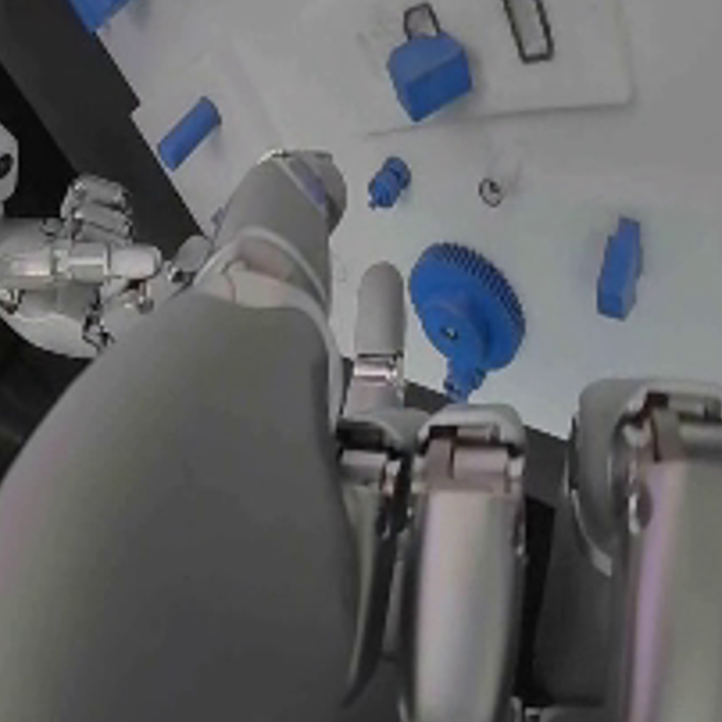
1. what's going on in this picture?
metallic robot fingers are in the foreground, over a pale surface with several blue parts on it, and another robot hand is at the left.
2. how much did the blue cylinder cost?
i can't tell what the blue cylinder cost from a photo.
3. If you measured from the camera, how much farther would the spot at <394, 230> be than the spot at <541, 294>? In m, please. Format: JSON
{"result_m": 0.041}
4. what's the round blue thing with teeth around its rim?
a gear
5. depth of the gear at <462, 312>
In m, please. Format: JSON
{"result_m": 0.222}
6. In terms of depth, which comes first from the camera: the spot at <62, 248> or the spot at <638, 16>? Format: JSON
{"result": "spot at <638, 16>"}
